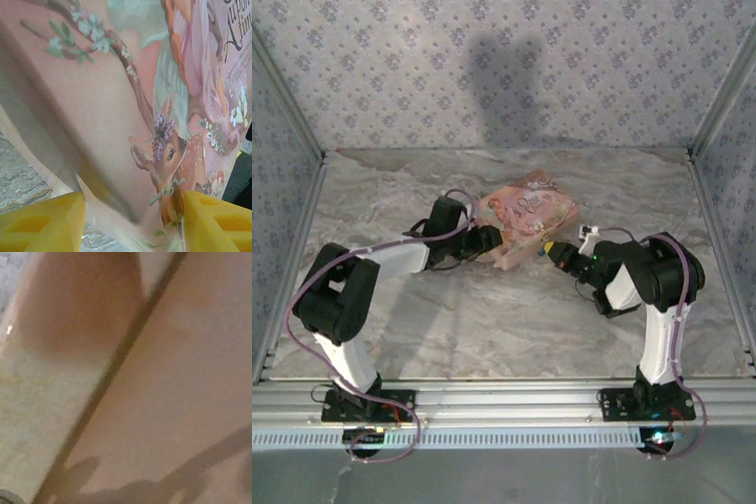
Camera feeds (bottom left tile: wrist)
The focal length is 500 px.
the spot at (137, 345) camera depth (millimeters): 67
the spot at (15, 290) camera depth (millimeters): 64
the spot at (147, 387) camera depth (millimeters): 71
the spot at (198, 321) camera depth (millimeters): 66
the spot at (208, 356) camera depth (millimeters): 69
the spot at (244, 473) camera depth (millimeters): 85
